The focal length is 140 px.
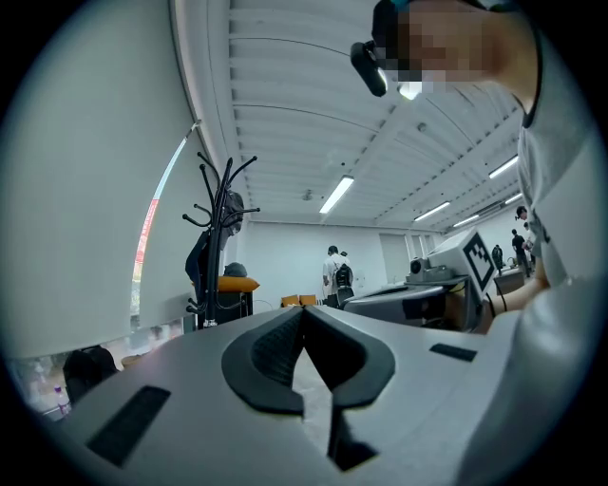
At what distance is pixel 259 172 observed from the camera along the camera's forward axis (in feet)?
7.451

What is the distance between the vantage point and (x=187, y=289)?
1130 mm

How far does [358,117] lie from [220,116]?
1.581 metres

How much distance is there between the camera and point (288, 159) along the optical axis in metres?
2.048

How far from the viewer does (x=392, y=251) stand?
14.129 ft

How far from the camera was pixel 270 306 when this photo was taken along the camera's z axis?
3055 mm

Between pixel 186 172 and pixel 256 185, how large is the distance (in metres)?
1.608

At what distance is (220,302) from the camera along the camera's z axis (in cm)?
96.9

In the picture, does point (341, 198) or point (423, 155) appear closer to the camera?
point (423, 155)

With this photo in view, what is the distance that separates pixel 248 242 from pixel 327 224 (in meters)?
2.175

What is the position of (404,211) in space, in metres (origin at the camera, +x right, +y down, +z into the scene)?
(2.976, -0.820, 3.618)

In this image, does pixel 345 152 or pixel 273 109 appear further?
pixel 345 152

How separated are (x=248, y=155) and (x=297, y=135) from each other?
0.798 meters

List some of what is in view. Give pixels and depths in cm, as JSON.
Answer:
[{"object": "stand", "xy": [216, 247], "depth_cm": 52.0}]

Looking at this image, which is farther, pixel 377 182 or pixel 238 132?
pixel 377 182

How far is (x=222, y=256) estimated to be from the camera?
7.390ft

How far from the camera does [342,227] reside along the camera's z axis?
4164 millimetres

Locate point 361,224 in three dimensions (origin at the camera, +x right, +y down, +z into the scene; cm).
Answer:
(179.5, -44.8, 412.3)
